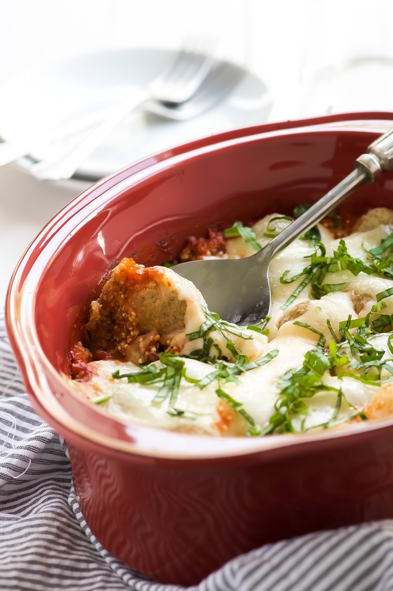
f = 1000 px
From where the picture was taken, the fork located at (154, 91) is about seventy centimetres away.
